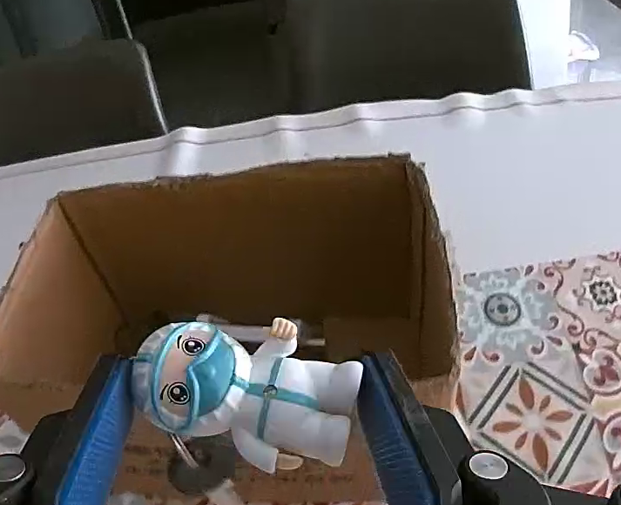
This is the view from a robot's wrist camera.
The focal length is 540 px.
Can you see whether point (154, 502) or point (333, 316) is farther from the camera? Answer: point (333, 316)
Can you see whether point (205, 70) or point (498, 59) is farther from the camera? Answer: point (205, 70)
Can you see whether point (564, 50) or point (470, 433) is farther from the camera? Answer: point (564, 50)
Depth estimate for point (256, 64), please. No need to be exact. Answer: 248 cm
